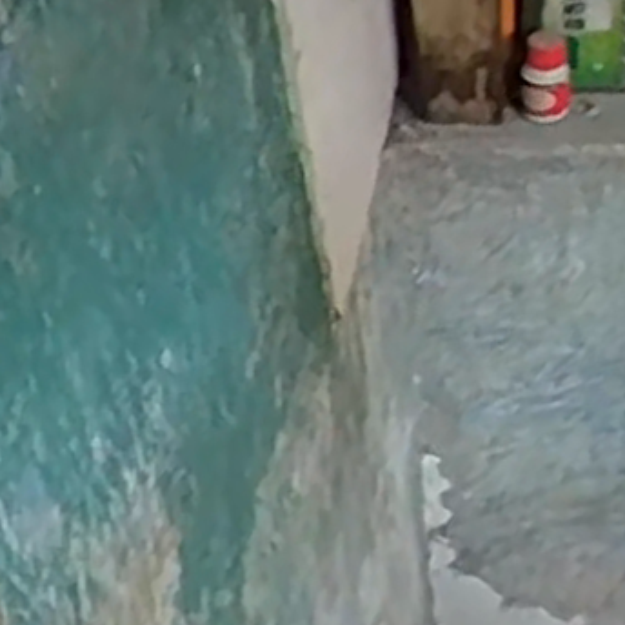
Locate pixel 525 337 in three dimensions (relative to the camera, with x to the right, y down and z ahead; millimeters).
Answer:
(206, 24, 1217)

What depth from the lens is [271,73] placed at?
742 mm

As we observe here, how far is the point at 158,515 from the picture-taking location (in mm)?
562

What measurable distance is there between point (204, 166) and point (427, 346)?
65.9 centimetres

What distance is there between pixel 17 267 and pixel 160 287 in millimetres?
134

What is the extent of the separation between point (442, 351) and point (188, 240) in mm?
683

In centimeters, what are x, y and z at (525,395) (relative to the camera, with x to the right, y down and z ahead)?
(21.4, 8.3, 126.3)

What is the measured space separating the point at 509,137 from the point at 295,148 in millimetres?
340

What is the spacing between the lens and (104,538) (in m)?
0.503

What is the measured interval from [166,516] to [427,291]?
2.047 ft

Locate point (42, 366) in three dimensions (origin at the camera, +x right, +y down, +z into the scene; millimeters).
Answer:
(-94, 19, 449)

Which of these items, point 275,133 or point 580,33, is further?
point 580,33

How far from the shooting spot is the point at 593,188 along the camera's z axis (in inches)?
42.73

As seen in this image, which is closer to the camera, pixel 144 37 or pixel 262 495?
pixel 144 37

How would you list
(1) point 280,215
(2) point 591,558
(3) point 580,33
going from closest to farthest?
(1) point 280,215, (3) point 580,33, (2) point 591,558

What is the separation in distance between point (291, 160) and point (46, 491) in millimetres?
378

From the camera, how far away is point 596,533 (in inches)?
53.88

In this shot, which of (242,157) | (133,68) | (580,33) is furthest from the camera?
(580,33)

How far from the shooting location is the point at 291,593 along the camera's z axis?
0.806m

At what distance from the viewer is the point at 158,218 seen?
1.834 feet

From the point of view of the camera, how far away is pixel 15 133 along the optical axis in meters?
0.423

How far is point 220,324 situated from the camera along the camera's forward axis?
0.649 m

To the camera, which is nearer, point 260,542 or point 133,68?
point 133,68
